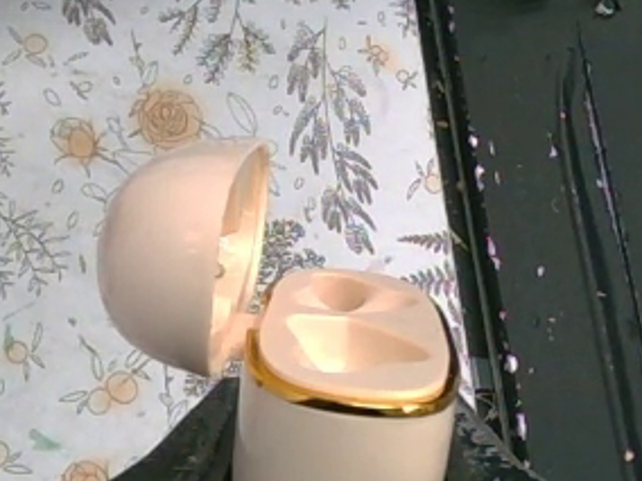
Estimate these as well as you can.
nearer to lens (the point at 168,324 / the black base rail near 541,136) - The point at 168,324
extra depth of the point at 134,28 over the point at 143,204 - 33.2 cm
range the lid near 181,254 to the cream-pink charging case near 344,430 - 2.2 cm
